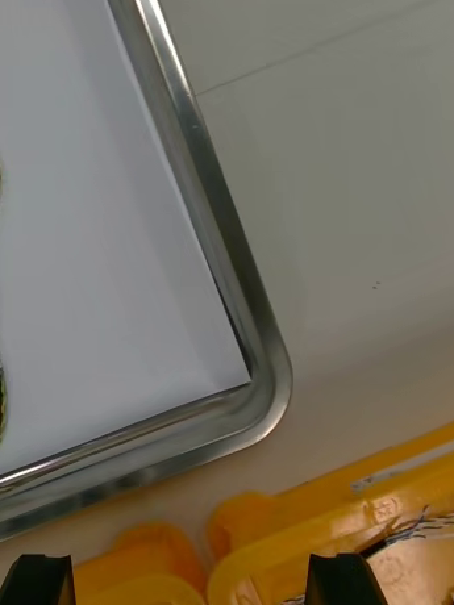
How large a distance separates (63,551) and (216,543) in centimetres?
9.5

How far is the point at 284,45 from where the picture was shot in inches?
11.56

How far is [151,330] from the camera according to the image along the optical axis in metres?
0.30

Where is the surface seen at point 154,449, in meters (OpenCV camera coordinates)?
(-0.041, 0.084, 0.292)

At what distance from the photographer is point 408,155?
1.017 ft

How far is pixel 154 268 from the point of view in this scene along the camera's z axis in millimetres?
296

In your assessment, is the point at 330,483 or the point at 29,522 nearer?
the point at 29,522

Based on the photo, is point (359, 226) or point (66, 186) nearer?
point (66, 186)

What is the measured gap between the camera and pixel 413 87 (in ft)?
1.00

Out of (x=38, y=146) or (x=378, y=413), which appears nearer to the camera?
(x=38, y=146)

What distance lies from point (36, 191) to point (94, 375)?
109 mm

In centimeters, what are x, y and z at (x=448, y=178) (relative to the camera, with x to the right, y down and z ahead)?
(12.9, -7.3, 31.5)

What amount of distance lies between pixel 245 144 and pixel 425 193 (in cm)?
11.0

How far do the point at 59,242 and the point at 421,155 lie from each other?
21.4 centimetres

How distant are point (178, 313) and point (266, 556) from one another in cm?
13.7

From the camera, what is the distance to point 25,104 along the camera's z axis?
0.906 feet

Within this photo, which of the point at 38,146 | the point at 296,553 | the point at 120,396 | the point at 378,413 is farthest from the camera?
the point at 378,413

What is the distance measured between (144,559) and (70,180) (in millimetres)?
213

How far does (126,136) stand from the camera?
28.6 cm

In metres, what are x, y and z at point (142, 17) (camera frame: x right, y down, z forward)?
(-0.041, -0.139, 0.253)

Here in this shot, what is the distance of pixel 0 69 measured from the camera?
0.27 metres

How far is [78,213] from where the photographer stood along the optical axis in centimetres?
28.6

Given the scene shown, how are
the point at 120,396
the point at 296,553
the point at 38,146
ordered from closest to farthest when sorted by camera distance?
the point at 296,553, the point at 38,146, the point at 120,396
